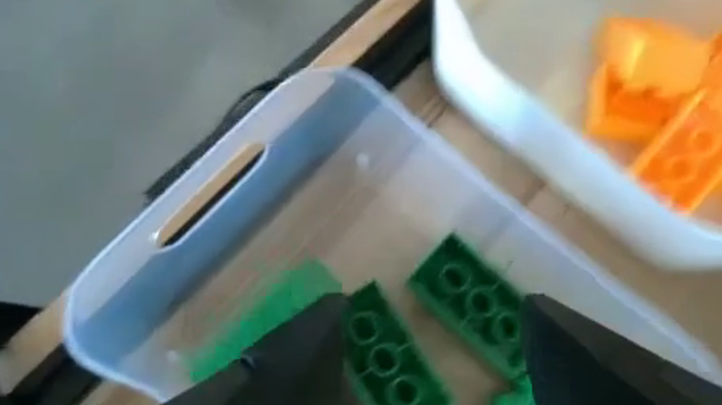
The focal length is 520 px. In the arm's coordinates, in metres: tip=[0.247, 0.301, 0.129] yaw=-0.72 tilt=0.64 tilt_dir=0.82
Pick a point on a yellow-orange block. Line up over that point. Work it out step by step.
Yellow-orange block: pixel (654, 54)
Where the gripper would land: (416, 353)
Error right in the picture ≈ 0.108 m
Error up in the picture ≈ 0.128 m
Picture right, in the arm's axes = (cos(yaw), sin(yaw)) = (cos(-0.72), sin(-0.72)) = (0.752, -0.659)
Picture up, in the arm's axes = (-sin(yaw), cos(yaw)) = (0.659, 0.752)
Move = error right * picture right + error up * picture up = 0.108 * (0.752, -0.659) + 0.128 * (0.659, 0.752) = (0.166, 0.025) m
Target = tip + move = (0.247, 0.301) + (0.166, 0.025) = (0.413, 0.326) m
Length of the move = sqrt(0.166^2 + 0.025^2) = 0.168 m
Lined up to begin with (within 0.02 m)? 0.168 >= 0.02, so no
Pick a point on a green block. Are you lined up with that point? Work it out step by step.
Green block: pixel (398, 385)
Where the gripper would land: (416, 353)
Error right in the picture ≈ -0.009 m
Error up in the picture ≈ -0.013 m
Picture right, in the arm's axes = (cos(yaw), sin(yaw)) = (cos(-0.72), sin(-0.72)) = (0.752, -0.659)
Picture up, in the arm's axes = (-sin(yaw), cos(yaw)) = (0.659, 0.752)
Move = error right * picture right + error up * picture up = -0.009 * (0.752, -0.659) + (-0.013) * (0.659, 0.752) = (-0.015, -0.004) m
Target = tip + move = (0.247, 0.301) + (-0.015, -0.004) = (0.232, 0.297) m
Length of the move = sqrt((-0.015)^2 + (-0.004)^2) = 0.016 m
Lined up (within 0.02 m)? 0.016 < 0.02, so yes
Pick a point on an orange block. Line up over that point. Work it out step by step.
Orange block: pixel (689, 155)
Where the gripper would land: (416, 353)
Error right in the picture ≈ 0.127 m
Error up in the picture ≈ 0.087 m
Picture right, in the arm's axes = (cos(yaw), sin(yaw)) = (cos(-0.72), sin(-0.72)) = (0.752, -0.659)
Picture up, in the arm's axes = (-sin(yaw), cos(yaw)) = (0.659, 0.752)
Move = error right * picture right + error up * picture up = 0.127 * (0.752, -0.659) + 0.087 * (0.659, 0.752) = (0.153, -0.018) m
Target = tip + move = (0.247, 0.301) + (0.153, -0.018) = (0.400, 0.283) m
Length of the move = sqrt(0.153^2 + (-0.018)^2) = 0.154 m
Lined up to begin with (within 0.02 m)? 0.154 >= 0.02, so no
